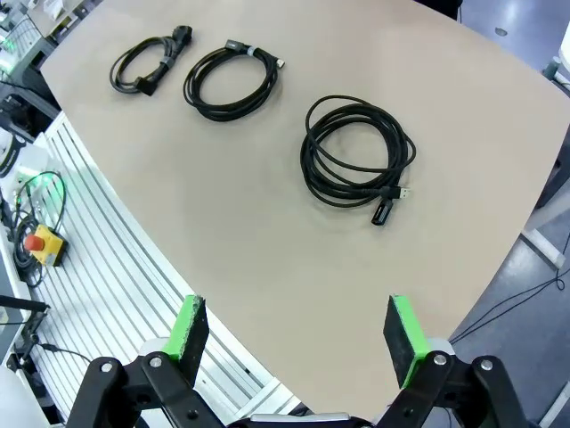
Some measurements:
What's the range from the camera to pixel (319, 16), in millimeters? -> approximately 488 millimeters
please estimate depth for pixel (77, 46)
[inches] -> approximately 26.6 inches
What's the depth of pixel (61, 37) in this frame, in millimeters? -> approximately 2384 millimeters
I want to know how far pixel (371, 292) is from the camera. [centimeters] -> approximately 35.0 centimeters
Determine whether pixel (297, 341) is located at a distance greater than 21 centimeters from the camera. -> yes
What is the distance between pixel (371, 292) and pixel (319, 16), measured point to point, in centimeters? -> approximately 46.0 centimeters
